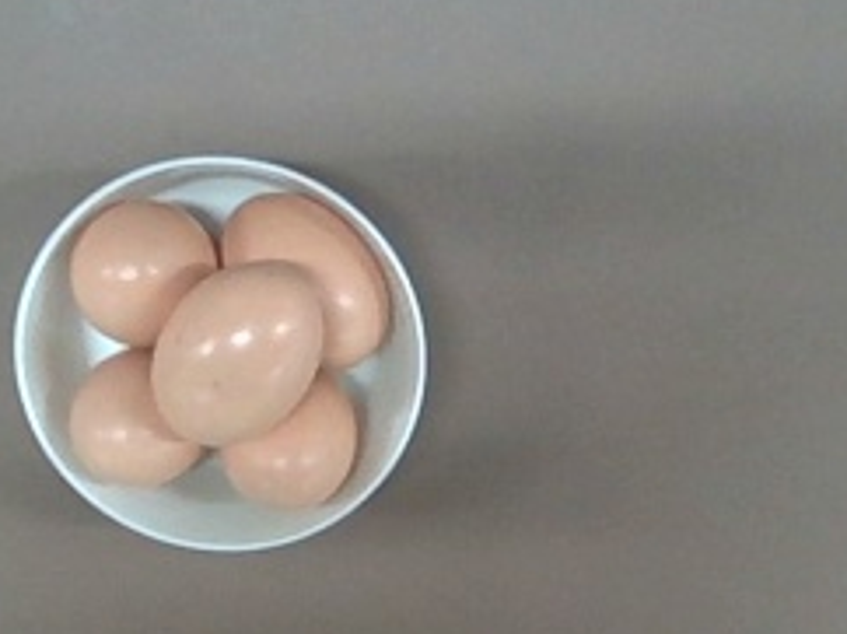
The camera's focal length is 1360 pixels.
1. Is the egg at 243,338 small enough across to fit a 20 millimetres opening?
no
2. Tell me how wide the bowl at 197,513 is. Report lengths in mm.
122 millimetres
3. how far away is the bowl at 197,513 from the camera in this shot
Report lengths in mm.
419 millimetres
